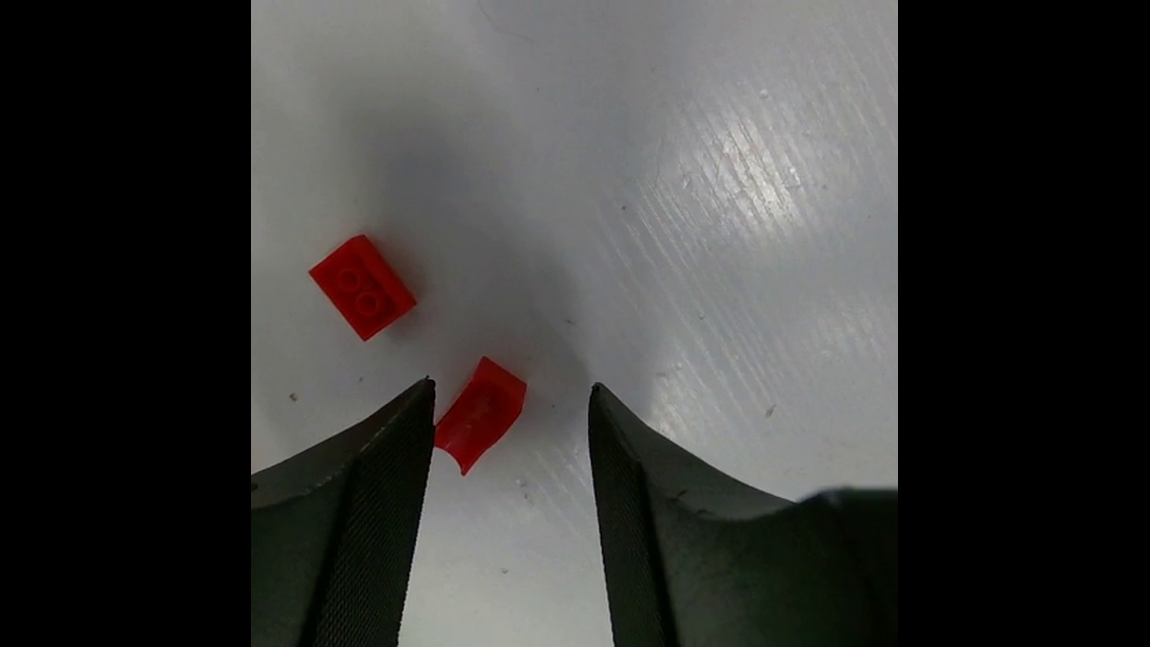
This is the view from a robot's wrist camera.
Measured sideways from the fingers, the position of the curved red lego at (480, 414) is 0.8 cm left.
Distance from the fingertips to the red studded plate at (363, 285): 4.9 cm.
